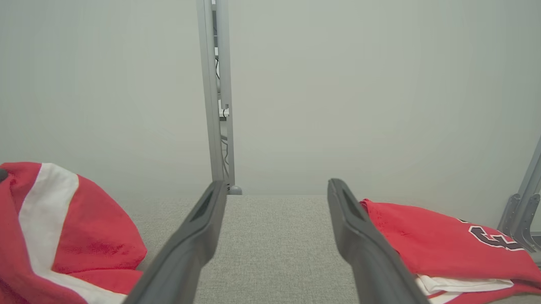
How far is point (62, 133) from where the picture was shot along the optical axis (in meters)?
0.737

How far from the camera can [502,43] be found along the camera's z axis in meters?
0.646

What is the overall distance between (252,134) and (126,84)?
0.366 metres

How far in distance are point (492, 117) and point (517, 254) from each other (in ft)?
1.907

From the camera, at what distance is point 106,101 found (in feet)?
2.329

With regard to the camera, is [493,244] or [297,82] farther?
[297,82]

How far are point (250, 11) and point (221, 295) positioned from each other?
2.098 ft

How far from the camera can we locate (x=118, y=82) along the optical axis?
695 millimetres

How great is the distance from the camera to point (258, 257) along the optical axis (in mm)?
306

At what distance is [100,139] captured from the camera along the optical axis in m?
0.743

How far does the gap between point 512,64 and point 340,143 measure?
50.1 centimetres

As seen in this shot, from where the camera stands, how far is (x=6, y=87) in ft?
2.281

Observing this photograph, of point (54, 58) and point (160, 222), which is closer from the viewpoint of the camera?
point (160, 222)

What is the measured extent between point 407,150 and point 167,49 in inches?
28.73

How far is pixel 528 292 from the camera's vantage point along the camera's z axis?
261 millimetres

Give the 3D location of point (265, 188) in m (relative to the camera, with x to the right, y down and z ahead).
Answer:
(-0.017, 0.119, 0.802)

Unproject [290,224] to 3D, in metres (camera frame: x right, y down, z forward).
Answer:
(0.031, 0.113, 0.385)

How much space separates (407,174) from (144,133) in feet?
2.623

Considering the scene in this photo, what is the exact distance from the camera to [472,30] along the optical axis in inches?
25.24

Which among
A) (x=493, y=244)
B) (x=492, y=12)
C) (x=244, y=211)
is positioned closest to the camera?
(x=493, y=244)

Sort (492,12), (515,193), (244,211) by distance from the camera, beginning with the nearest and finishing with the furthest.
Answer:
(244,211), (492,12), (515,193)

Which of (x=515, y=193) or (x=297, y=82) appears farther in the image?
(x=515, y=193)

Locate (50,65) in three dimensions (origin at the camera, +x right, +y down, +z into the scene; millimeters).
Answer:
(-592, -234, 679)
